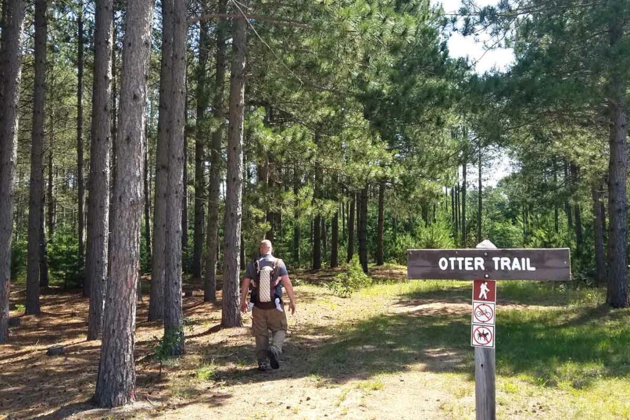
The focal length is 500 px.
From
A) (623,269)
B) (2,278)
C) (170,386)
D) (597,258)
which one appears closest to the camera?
(170,386)

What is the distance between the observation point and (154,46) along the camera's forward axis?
736 inches

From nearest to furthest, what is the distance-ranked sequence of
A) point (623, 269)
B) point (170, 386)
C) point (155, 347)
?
point (170, 386) < point (155, 347) < point (623, 269)

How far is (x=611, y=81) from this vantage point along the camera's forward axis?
10.0m

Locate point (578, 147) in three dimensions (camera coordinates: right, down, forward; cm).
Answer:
(793, -187, 1492)

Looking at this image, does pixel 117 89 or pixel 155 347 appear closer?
pixel 155 347

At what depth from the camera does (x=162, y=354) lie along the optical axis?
7125 millimetres

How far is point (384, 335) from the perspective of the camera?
30.8ft

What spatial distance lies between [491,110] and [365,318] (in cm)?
564

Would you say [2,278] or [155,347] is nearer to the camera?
[155,347]

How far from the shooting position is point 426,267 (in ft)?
13.3

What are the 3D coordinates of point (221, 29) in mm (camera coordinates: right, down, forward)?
(-2194, -4257, 11680)

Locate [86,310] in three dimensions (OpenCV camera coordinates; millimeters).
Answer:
(-6430, 2838, 13961)

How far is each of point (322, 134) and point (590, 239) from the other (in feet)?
48.5

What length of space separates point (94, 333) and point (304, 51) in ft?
22.5

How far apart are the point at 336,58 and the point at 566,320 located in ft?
24.3

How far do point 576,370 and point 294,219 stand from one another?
7.59 m

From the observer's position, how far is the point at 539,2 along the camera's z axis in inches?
448

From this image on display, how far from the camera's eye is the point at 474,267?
387cm

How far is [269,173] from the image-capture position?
46.7 feet

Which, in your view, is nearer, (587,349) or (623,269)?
(587,349)

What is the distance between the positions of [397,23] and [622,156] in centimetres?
655

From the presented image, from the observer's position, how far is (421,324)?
34.7 feet
